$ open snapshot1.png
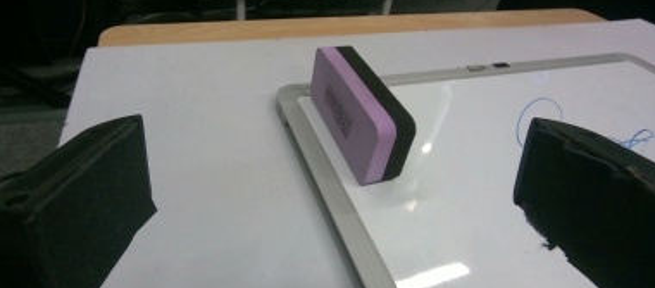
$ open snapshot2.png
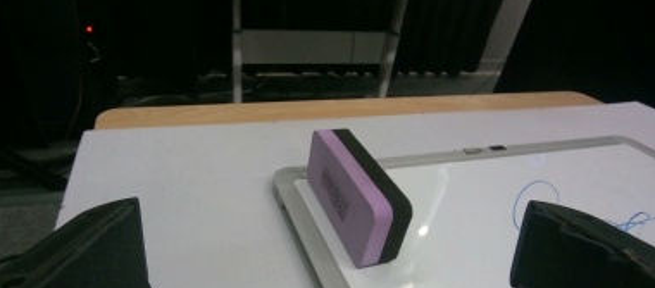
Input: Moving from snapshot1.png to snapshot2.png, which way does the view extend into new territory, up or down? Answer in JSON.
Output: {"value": "up"}
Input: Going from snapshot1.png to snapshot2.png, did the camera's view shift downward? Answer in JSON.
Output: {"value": "no"}
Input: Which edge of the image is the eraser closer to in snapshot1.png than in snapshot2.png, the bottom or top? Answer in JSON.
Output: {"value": "top"}
